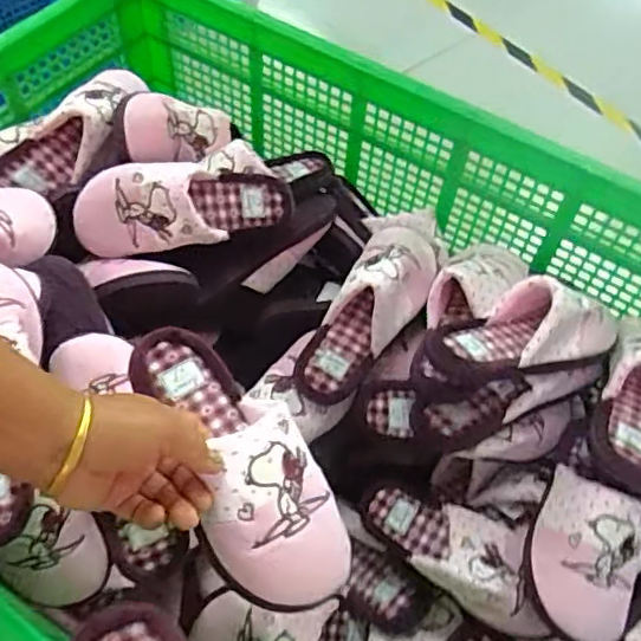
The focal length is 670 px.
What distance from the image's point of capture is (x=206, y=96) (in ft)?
3.143

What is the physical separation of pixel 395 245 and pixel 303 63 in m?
0.252

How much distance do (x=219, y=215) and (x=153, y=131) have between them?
127mm

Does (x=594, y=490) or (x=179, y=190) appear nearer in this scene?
(x=594, y=490)

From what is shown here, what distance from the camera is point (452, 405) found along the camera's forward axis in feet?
2.359

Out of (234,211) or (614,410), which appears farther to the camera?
(234,211)

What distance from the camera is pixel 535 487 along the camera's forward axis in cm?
74.9

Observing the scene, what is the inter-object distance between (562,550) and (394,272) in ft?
1.091

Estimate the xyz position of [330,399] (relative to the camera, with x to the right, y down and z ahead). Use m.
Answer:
(0.011, 0.088, 0.752)

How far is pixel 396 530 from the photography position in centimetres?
75.1

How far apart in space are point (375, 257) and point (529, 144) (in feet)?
0.685

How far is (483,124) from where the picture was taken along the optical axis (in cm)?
75.1

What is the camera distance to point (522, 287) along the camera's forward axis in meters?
0.691

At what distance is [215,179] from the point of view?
76.5 centimetres

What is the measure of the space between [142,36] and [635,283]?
71.7cm

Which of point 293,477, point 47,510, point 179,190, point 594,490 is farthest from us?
point 179,190

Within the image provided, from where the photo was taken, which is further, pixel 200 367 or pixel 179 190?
pixel 179 190

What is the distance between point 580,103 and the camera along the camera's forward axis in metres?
1.582

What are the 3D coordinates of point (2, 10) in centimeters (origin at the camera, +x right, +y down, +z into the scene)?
(-57.1, -55.8, 120.2)

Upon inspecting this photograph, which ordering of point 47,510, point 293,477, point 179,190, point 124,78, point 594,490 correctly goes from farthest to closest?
point 124,78
point 179,190
point 594,490
point 47,510
point 293,477

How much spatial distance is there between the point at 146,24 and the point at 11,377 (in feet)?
2.247

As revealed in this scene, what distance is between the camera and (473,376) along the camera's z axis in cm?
64.9

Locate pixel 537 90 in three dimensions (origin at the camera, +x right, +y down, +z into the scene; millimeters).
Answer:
(528, -560, 1627)
